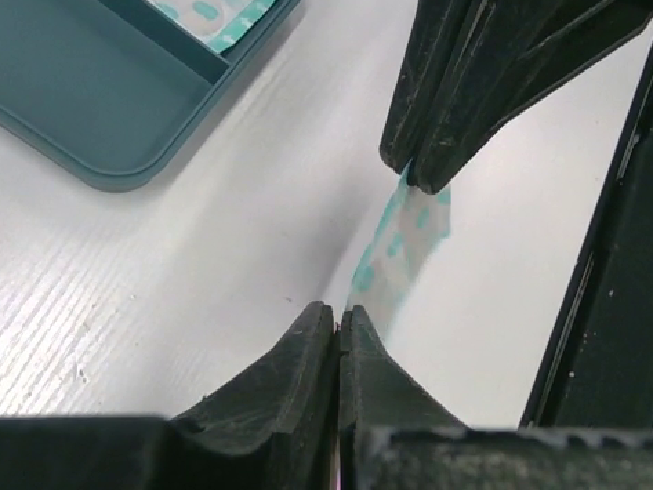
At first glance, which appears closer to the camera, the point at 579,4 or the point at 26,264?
the point at 579,4

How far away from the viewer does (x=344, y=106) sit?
30.8 centimetres

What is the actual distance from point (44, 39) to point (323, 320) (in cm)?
21.3

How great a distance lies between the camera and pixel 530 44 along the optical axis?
0.430ft

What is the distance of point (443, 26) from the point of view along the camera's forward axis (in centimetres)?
13.4

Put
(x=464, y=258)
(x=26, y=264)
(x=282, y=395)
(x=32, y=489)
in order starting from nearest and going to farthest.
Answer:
(x=32, y=489) → (x=282, y=395) → (x=26, y=264) → (x=464, y=258)

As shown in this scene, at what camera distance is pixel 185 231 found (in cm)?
26.8

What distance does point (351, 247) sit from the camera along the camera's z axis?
29.2 centimetres

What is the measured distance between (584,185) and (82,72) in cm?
27.9

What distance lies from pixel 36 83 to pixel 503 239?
0.238 m

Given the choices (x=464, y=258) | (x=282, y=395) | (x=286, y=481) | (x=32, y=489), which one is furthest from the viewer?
(x=464, y=258)

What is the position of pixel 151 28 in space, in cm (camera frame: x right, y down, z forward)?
(-7.9, -9.8, 27.6)

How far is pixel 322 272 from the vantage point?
28.5cm

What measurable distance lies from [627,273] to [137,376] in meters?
0.276

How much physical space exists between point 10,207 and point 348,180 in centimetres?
14.9

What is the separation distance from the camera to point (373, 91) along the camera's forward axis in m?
0.317

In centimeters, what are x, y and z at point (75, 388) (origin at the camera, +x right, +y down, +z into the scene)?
(-9.8, 5.6, 23.9)

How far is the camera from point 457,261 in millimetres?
311

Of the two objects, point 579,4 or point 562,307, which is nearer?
point 579,4

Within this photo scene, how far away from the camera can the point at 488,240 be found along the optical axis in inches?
12.59

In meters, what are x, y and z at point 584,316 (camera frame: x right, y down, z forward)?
(0.146, 0.041, 0.330)

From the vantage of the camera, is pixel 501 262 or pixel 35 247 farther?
pixel 501 262

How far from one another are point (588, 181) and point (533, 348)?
0.371 ft
